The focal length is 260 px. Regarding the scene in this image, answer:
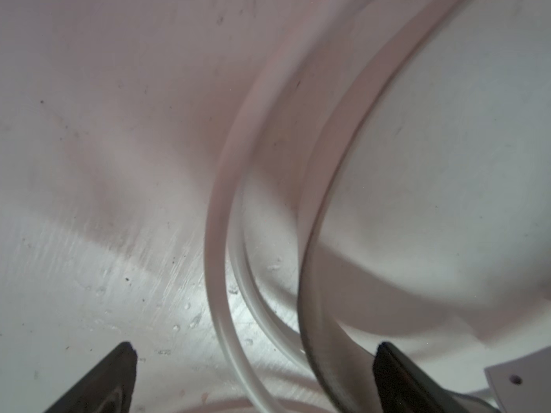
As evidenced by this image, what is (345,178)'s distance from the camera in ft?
0.367

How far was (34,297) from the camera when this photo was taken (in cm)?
10.8

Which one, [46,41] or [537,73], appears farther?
[537,73]

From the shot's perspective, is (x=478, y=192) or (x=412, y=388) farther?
(x=478, y=192)

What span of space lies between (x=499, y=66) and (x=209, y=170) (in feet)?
0.378

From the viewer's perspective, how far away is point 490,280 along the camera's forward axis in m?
0.136

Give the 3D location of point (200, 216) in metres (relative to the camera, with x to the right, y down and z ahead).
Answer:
(-0.032, 0.004, 0.108)

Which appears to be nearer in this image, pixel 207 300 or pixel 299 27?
pixel 299 27

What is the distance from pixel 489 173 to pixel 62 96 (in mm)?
170

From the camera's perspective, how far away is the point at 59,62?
3.37 inches

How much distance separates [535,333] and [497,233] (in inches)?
2.68

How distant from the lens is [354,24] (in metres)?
0.096

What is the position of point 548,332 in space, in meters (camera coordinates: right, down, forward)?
(0.144, 0.063, 0.152)

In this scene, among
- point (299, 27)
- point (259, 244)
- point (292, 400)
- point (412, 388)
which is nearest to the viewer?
point (412, 388)

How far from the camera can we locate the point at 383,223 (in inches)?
4.72

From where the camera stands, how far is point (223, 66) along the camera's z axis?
0.093m

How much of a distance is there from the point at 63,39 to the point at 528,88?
171mm

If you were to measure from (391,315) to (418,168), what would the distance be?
69mm

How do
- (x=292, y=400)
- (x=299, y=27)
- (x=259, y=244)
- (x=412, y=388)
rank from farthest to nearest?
(x=292, y=400) > (x=259, y=244) > (x=299, y=27) > (x=412, y=388)

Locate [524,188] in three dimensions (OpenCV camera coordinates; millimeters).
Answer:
(106, -7, 123)

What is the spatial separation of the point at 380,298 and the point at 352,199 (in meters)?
0.051

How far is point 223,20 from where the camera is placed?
89mm

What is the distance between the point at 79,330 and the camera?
11.6cm
